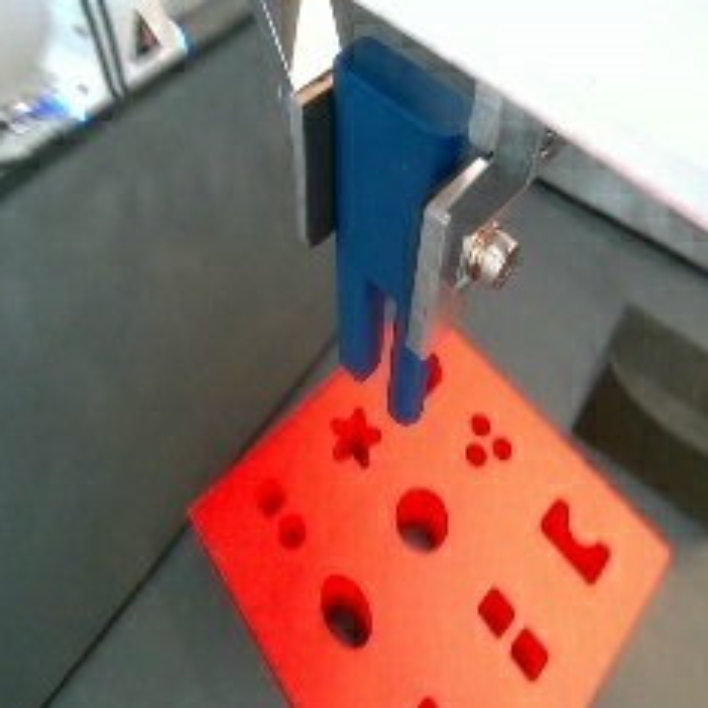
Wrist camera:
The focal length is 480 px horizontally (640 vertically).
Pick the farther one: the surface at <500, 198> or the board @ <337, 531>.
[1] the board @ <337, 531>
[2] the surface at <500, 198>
1
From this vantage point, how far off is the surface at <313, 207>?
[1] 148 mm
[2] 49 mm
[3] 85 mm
1
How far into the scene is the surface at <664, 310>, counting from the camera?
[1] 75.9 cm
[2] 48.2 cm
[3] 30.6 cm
2
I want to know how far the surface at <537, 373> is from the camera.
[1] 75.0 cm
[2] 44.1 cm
2
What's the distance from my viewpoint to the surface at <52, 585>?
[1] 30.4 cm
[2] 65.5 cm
1
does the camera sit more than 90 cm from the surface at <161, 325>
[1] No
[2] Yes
1
